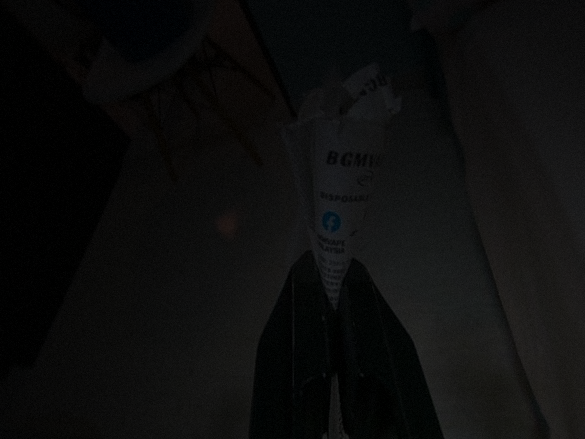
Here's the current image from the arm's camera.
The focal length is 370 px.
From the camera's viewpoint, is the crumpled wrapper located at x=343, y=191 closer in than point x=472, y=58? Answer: Yes
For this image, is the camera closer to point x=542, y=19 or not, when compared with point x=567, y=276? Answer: No
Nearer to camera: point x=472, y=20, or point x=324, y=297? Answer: Point x=324, y=297
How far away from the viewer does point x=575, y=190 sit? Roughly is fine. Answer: About 36 centimeters
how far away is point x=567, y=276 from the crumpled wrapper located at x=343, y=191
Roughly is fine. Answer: About 36 centimeters
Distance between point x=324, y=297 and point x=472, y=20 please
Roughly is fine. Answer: About 61 centimeters
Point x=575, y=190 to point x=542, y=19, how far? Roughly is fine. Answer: About 26 centimeters
